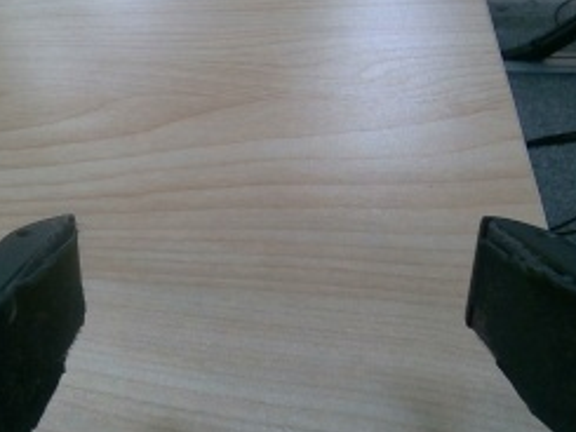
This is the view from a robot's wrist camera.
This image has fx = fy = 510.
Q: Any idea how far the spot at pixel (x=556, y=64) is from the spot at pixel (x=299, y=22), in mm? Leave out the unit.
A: 1332
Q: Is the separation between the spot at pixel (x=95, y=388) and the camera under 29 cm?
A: yes
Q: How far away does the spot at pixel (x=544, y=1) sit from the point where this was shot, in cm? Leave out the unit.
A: 151.5
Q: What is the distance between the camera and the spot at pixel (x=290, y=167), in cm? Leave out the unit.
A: 17.0
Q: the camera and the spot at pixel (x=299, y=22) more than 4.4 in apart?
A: yes
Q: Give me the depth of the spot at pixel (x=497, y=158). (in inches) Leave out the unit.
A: 6.8
